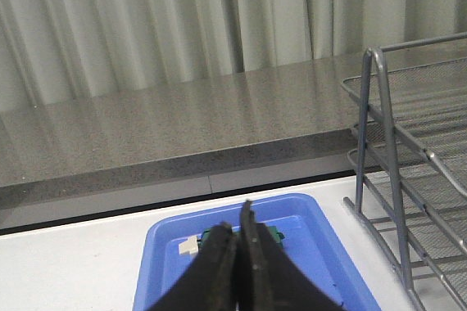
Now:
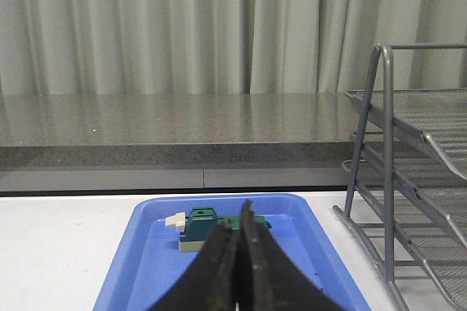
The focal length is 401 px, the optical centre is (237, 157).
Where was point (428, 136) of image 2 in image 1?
[431, 155]
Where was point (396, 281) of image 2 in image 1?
[415, 283]
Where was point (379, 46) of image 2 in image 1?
[370, 50]
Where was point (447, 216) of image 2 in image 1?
[460, 241]
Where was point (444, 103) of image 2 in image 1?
[446, 78]
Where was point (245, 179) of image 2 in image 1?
[252, 179]
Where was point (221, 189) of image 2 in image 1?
[230, 192]
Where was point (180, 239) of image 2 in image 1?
hidden
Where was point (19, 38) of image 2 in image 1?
[2, 53]
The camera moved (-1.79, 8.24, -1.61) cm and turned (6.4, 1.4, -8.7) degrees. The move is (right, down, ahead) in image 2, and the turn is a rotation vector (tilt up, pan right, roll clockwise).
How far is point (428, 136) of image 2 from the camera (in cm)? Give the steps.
Match in image 1: (431, 155)
Lens distortion: small
With the camera's turn undone = (431, 155) rotated by (-6.4, -1.4, 8.7) degrees = (416, 228)
Shift in y = 228 - 136 = 92 px
Pixels from centre = 228 - 157 = 71 px
Depth = (focal length * move down - pixels from centre * move ahead) / shift = (401 * 8.24 - 71 * (-1.61)) / 92 = (3304.24 - (-114.31)) / 92 = 3418.55 / 92 = 37.2 cm
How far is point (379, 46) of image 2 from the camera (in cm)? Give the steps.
Match in image 1: (370, 50)
Lens distortion: small
With the camera's turn undone = (370, 50) rotated by (-6.4, -1.4, 8.7) degrees = (368, 117)
Shift in y = 117 - 46 = 71 px
Pixels from centre = 117 - 157 = -40 px
Depth = (focal length * move down - pixels from centre * move ahead) / shift = (401 * 8.24 - (-40) * (-1.61)) / 71 = (3304.24 - 64.4) / 71 = 3239.84 / 71 = 45.6 cm
